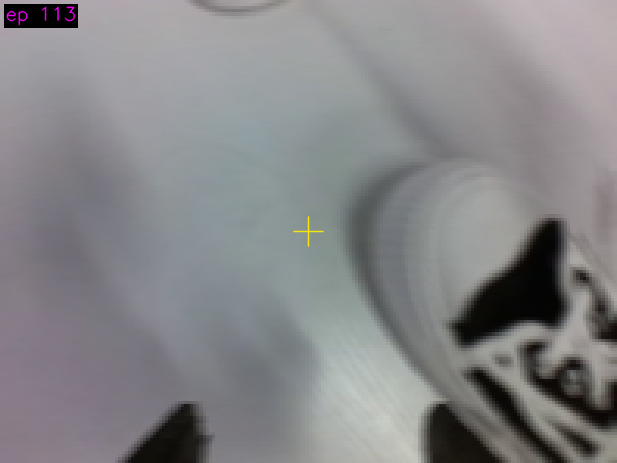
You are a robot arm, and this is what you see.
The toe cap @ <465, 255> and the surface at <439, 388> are seven centimetres apart.
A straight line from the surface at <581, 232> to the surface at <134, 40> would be twenty-seven centimetres long.
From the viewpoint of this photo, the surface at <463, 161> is eighteen centimetres away.
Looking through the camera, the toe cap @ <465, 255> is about thirteen centimetres away.
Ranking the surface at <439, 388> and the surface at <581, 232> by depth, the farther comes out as the surface at <581, 232>.
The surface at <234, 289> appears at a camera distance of fifteen centimetres.
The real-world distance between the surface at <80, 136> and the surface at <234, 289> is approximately ten centimetres.
